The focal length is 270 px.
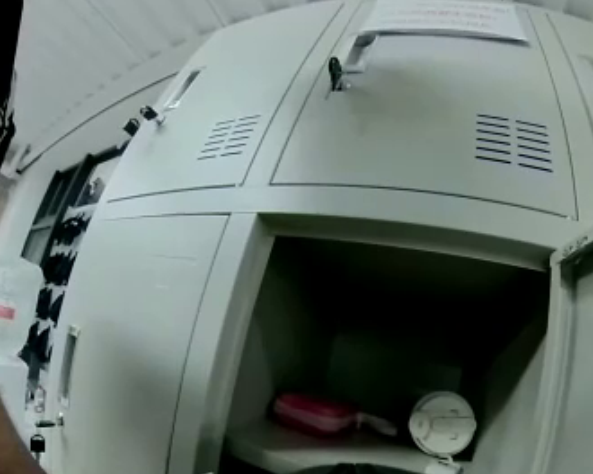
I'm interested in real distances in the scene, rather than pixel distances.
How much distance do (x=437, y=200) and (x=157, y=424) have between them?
0.999 feet

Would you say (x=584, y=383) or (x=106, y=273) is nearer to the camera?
(x=584, y=383)

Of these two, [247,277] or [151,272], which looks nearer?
[247,277]

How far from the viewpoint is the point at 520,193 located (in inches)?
6.69

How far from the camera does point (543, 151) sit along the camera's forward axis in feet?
0.586

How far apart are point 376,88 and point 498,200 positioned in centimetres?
17.6

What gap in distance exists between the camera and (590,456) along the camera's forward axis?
0.054 m

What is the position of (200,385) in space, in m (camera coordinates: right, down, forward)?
(-0.084, 0.115, 0.199)

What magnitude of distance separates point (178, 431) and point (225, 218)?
0.641ft

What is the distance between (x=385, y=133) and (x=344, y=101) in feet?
0.231

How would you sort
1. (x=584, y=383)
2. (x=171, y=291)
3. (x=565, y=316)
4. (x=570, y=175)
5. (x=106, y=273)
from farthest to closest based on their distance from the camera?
(x=106, y=273)
(x=171, y=291)
(x=570, y=175)
(x=565, y=316)
(x=584, y=383)

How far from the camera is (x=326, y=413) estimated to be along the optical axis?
0.275 m

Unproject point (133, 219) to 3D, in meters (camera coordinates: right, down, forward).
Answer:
(-0.202, -0.030, 0.335)

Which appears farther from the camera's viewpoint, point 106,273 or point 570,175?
point 106,273

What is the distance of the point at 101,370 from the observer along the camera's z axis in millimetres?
255

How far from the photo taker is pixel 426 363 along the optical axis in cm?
45.5

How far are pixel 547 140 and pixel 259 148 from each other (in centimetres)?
27.1

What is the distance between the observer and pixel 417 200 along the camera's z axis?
0.198 meters

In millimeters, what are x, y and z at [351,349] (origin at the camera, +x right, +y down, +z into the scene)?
(113, 235, 530)

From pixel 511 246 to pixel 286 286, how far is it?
27.7 centimetres

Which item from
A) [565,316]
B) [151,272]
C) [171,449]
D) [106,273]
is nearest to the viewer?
[565,316]

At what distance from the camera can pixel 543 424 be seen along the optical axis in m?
0.093

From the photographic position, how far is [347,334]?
21.60 inches
